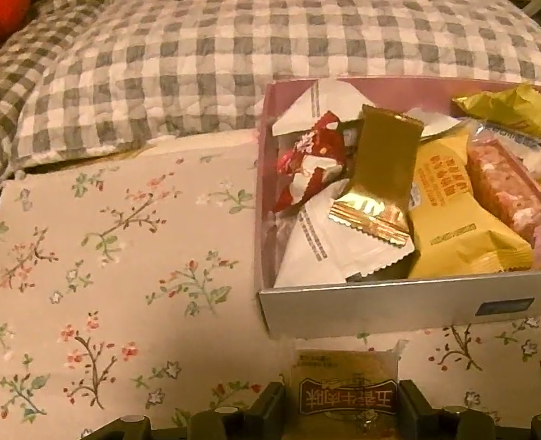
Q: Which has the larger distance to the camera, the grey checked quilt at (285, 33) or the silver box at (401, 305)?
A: the grey checked quilt
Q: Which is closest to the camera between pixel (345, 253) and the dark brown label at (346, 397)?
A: the dark brown label at (346, 397)
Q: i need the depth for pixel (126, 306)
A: 24.4 cm
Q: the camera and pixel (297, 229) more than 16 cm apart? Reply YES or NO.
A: YES
